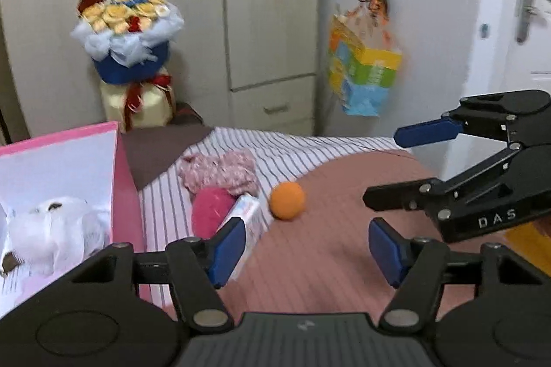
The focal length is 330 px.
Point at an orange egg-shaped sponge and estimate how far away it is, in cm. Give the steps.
Location: (287, 200)
Edges: (287, 181), (287, 219)
Span in the image = 219 − 181 = 38 px
Physical span ≈ 4.2 cm
Distance = focal length × physical span / span in the image = 330 × 4.2 / 38 = 36.5 cm
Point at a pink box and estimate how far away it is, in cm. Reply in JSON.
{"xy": [83, 163], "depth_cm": 31.1}
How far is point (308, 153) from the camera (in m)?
0.478
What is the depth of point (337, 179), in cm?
43.0
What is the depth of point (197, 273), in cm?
8.0
